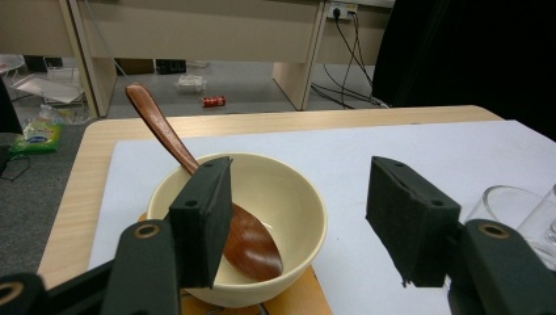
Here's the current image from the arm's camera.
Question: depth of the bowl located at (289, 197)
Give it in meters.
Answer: ~0.242 m.

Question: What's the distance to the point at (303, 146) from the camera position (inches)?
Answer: ~15.3 in.

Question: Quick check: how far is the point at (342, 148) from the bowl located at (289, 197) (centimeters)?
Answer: ~18.2 cm.

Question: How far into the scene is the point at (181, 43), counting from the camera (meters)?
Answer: ~1.448 m.

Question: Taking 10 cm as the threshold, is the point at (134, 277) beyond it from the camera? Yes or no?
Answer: No.

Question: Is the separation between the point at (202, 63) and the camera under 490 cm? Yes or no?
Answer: Yes.

